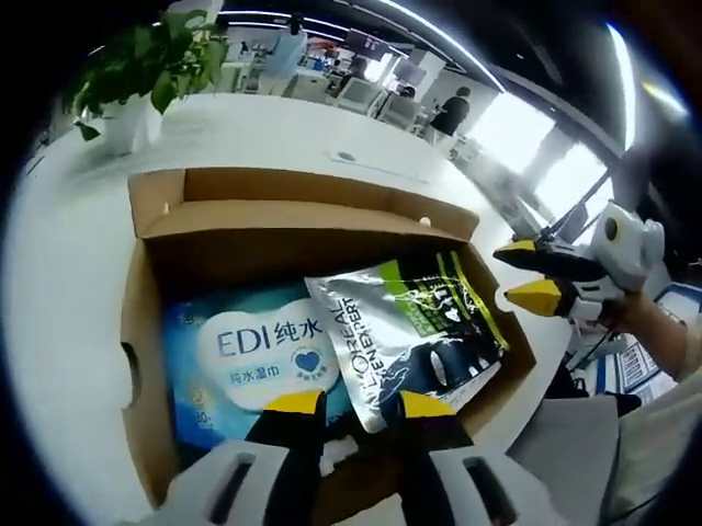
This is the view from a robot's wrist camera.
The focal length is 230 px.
The z-distance from the camera to pixel (352, 170) is 42.1 cm.
The estimated depth of pixel (504, 345) from the camera is 18.7 cm.
The 3D distance between pixel (429, 93) and pixel (352, 170) comes to 555.8 cm.
Relative to the camera, pixel (199, 377) sits at a depth of 10.9 cm.
The segment joining pixel (352, 455) and pixel (546, 353) has a length of 47.5 cm.
